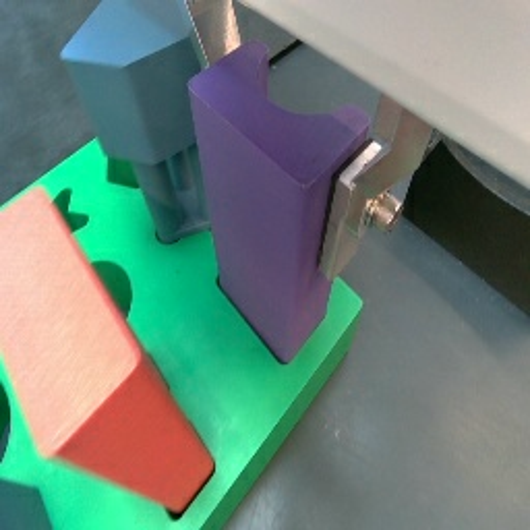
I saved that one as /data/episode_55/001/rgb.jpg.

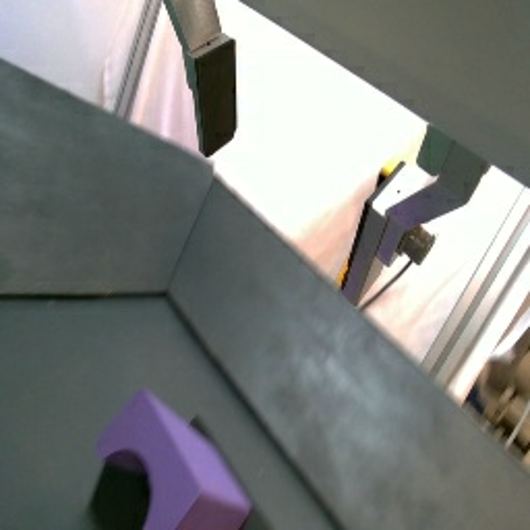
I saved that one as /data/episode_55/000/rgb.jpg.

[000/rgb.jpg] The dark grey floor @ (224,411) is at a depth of forty-two centimetres.
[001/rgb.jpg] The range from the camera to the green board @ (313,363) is eighteen centimetres.
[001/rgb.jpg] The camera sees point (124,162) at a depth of twenty-eight centimetres.
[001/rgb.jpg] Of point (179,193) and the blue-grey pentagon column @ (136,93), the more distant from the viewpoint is point (179,193).
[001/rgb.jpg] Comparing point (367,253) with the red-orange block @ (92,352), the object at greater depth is point (367,253).
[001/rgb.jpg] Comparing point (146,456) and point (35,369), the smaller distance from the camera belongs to point (35,369).
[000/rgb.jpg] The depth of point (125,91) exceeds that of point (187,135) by fourteen centimetres.
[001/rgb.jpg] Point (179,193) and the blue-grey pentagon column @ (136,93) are seven centimetres apart.
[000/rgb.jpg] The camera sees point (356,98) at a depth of sixty-one centimetres.
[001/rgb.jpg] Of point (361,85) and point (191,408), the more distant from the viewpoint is point (361,85).
